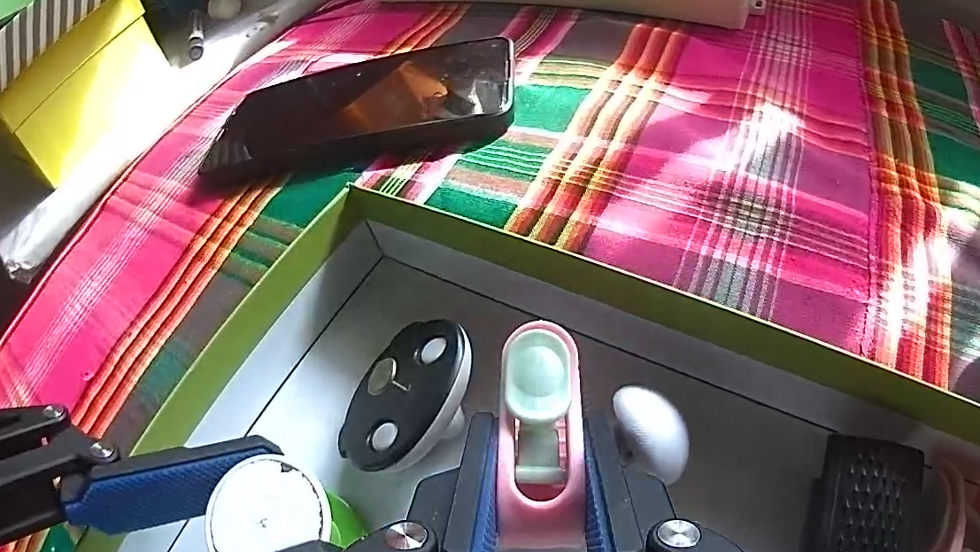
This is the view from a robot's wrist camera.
In the image, to move the pink clip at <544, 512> to the box at <102, 76>, is the direction down or up?
up
If the robot picked up the pink clip, which horizontal direction would it need to carry it to reach the box at <102, 76>?
left
Which side of the box at <102, 76> is the dark smartphone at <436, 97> on in the image, left or right?
right
Look at the pink clip. Is the box at <102, 76> farther from the camera than that, or closer?
farther
Considering only the vertical axis of the image, is the pink clip down or up from the dark smartphone?
down
Is a finger opening of 1.5 in too small for the pink clip?
no
To get to the pink clip, which way along the depth axis does the dark smartphone move, closer to the camera or farther from it?
closer
